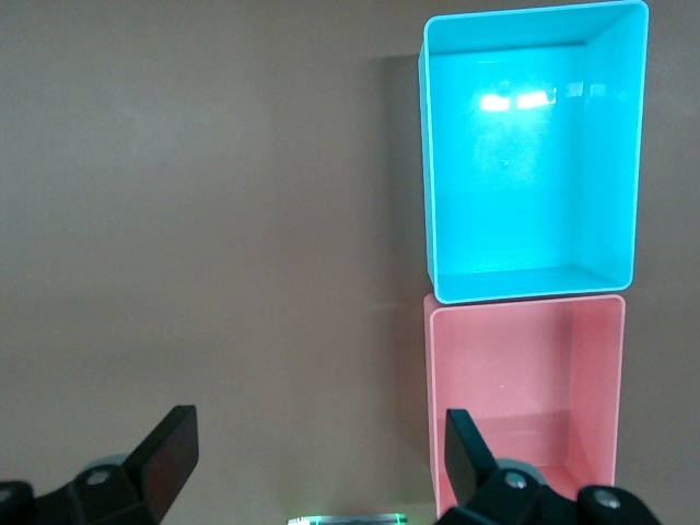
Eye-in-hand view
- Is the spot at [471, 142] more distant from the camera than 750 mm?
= No.
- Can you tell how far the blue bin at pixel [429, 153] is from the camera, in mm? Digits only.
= 478
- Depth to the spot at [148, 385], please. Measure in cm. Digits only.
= 64
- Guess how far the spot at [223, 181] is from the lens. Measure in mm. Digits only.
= 577
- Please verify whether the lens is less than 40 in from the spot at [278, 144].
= Yes.
